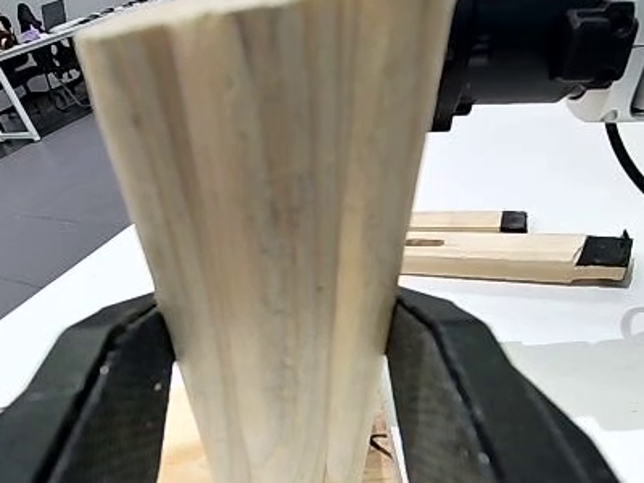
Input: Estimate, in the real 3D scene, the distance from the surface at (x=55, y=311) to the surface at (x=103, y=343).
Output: It comes to 43.8 centimetres.
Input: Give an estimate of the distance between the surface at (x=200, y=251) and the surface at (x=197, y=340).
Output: Roughly 2.0 centimetres in a straight line.
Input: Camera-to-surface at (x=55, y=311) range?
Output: 44.7 centimetres or so.
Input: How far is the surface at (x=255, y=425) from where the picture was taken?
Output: About 10.0 centimetres from the camera.
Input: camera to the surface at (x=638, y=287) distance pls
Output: The surface at (x=638, y=287) sits about 31.0 centimetres away.
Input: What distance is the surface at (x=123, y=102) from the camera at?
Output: 6.5 centimetres, roughly.
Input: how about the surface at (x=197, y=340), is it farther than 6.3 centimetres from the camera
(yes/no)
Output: Yes.
